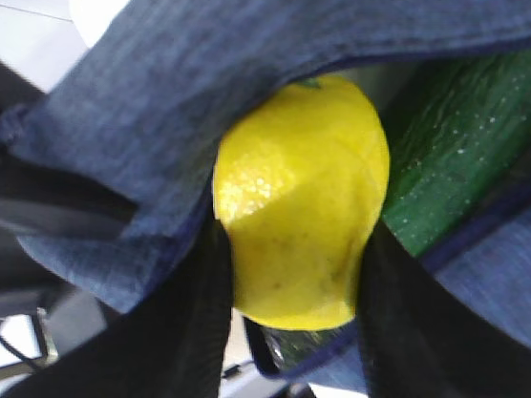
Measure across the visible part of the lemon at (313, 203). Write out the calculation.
Actual size ≈ 4.2 cm
Opposite edges: (213, 203), (382, 203)
Size in the image = 382 − 213 = 169 px
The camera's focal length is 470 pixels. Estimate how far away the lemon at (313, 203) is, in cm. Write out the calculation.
Depth = focal length × actual size ÷ size in the image = 470 × 4.2 ÷ 169 = 11.7 cm
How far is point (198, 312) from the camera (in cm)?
7.7
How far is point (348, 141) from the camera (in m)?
0.11
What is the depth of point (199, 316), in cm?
7.7
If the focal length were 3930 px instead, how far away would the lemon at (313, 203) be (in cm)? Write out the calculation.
Depth = focal length × actual size ÷ size in the image = 3930 × 4.2 ÷ 169 = 97.7 cm
